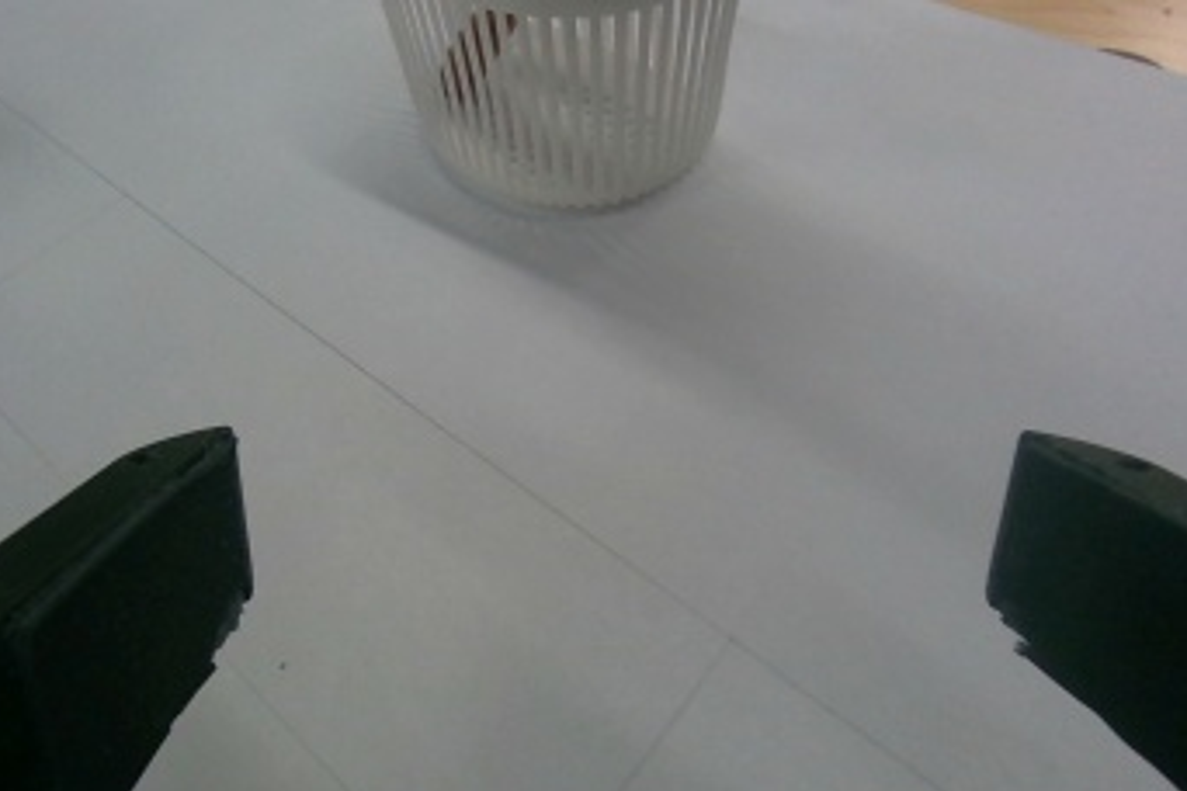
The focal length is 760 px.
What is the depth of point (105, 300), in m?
0.29
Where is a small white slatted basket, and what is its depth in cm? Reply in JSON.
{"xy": [567, 88], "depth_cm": 24.2}
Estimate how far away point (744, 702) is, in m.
0.19
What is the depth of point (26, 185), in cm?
33.4
